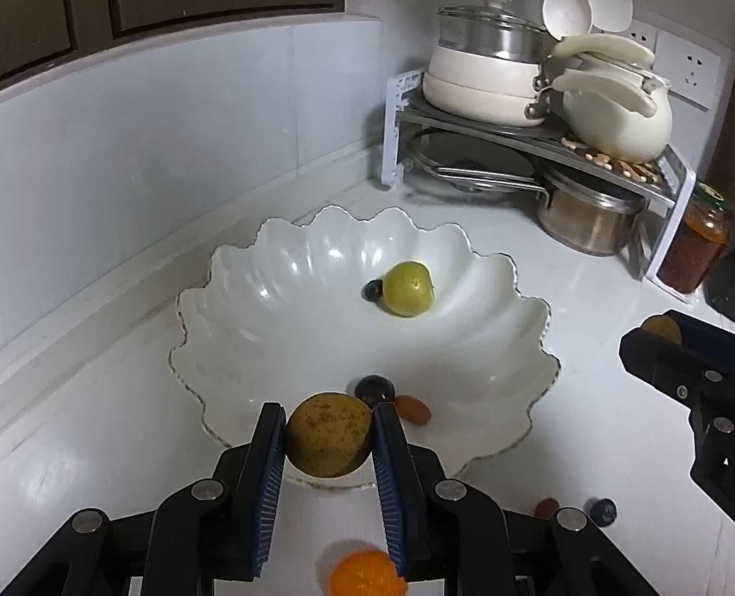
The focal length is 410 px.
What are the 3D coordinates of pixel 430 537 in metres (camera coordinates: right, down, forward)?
(0.013, 0.045, 0.067)

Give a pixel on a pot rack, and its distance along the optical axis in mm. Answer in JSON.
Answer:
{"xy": [537, 142], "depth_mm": 437}

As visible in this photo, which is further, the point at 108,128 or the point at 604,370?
the point at 604,370

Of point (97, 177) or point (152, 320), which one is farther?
point (152, 320)

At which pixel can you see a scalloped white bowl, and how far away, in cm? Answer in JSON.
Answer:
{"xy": [524, 326], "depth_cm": 30.9}

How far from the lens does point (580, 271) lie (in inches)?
18.21

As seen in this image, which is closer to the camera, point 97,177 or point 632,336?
point 632,336

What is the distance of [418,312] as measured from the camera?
358 millimetres

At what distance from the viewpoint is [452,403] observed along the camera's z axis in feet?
0.984

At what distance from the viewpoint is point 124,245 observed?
1.058 feet

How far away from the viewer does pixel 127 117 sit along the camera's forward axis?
0.269 m

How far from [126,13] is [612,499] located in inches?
23.50

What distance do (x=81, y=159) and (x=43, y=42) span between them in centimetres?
12.9

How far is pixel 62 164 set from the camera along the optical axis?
0.776 ft

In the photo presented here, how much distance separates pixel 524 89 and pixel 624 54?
142 mm

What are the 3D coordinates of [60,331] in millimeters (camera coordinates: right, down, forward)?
(-268, 28, 280)

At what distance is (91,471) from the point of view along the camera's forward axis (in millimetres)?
234

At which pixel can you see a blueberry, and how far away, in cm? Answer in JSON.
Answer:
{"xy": [604, 511], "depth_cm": 22.6}

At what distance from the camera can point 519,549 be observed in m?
0.060

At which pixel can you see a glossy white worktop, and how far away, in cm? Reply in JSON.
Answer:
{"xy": [4, 497], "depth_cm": 19.5}

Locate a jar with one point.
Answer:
[695,247]

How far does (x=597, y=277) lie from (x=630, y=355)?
0.377m
